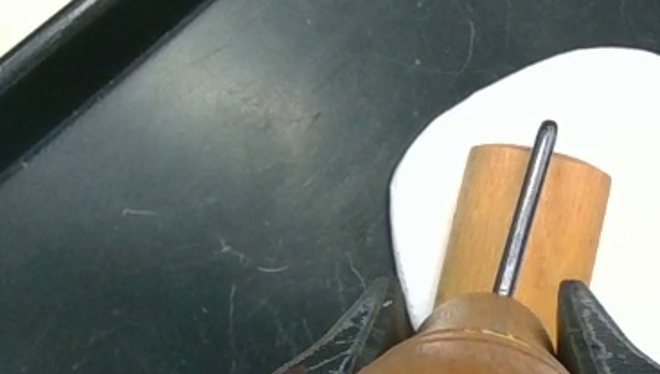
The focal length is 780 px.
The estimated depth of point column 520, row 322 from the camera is 12.7 centimetres.
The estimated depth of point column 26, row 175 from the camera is 22.0 centimetres.
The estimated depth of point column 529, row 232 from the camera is 16.8 centimetres.
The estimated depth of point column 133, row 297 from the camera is 22.1 centimetres.
